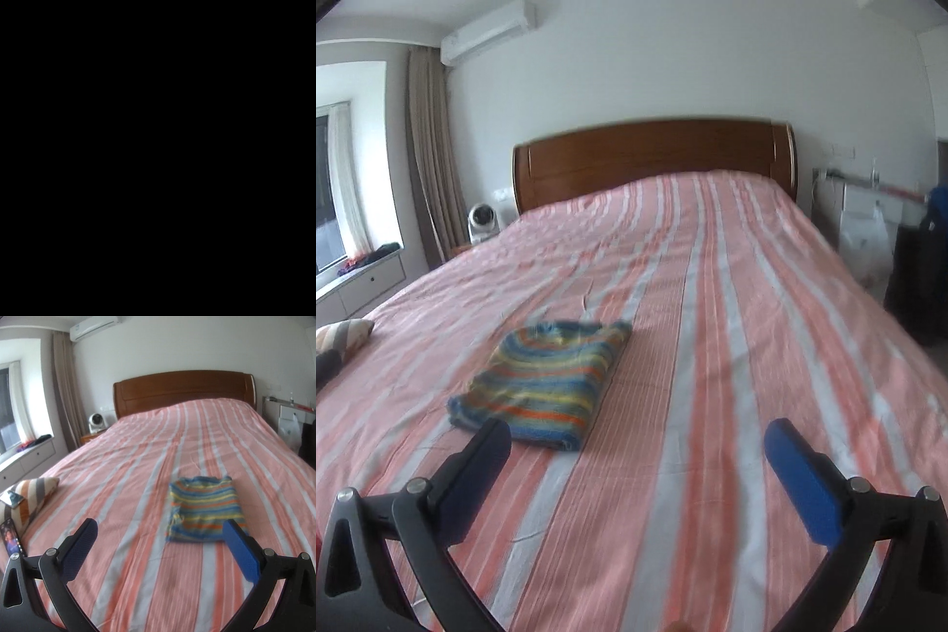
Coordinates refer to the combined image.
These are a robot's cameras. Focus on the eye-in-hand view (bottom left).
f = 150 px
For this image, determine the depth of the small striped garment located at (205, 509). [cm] 36.3
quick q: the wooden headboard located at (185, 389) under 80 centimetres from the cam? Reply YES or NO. NO
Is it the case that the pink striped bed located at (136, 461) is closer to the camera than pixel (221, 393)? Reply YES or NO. YES
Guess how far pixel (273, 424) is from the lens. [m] 1.264
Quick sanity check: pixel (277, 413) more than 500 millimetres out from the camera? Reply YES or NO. YES
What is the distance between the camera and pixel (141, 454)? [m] 0.751
